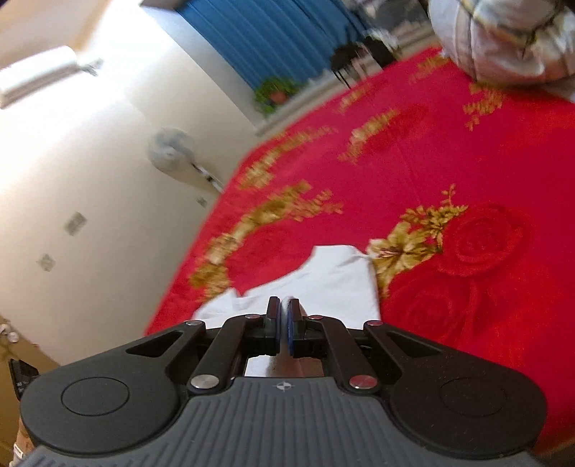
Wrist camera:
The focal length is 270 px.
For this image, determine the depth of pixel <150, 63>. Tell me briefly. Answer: It's about 1.833 metres away.
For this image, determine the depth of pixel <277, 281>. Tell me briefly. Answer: It's about 0.554 metres away.
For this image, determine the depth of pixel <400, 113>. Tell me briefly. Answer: It's about 0.790 metres away.
